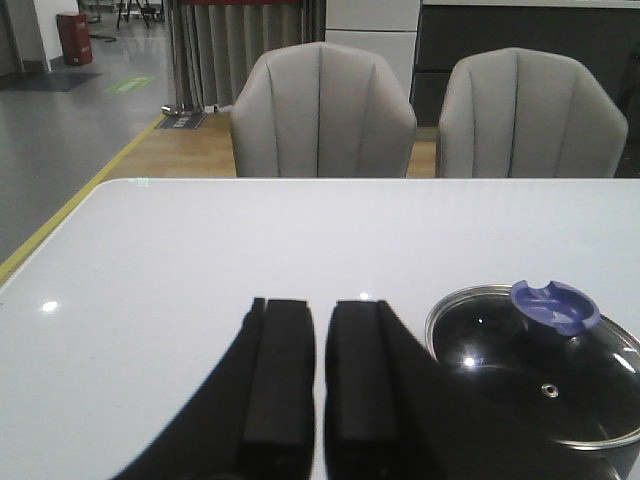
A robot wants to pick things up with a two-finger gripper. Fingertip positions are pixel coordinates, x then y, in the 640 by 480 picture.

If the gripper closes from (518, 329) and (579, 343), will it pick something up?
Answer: No

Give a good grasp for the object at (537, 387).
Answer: [[490, 323], [612, 349]]

